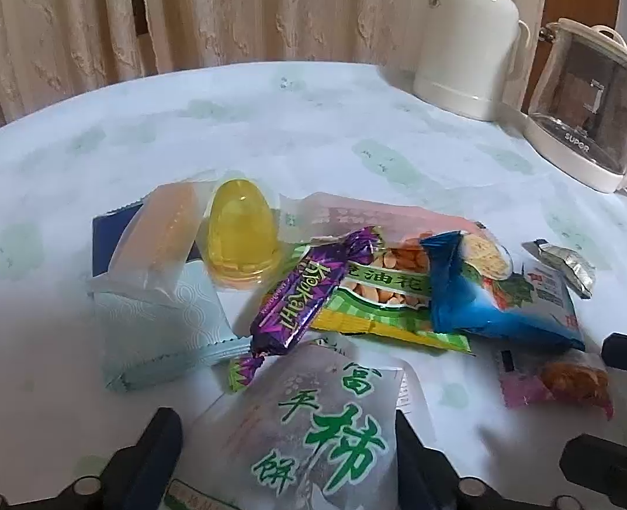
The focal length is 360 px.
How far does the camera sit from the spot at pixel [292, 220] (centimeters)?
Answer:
The distance from the camera to the spot at pixel [292, 220] is 17.5 cm.
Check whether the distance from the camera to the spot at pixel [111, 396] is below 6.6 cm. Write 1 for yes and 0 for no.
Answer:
0
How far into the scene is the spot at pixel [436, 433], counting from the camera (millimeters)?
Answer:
The spot at pixel [436, 433] is at a depth of 117 mm.
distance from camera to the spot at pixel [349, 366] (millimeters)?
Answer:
The camera sees the spot at pixel [349, 366] at a depth of 109 mm.
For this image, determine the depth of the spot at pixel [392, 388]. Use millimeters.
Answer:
The camera is separated from the spot at pixel [392, 388] by 103 mm.
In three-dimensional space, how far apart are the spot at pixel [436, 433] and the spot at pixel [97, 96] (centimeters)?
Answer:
Between the spot at pixel [436, 433] and the spot at pixel [97, 96], the distance is 43.2 cm.
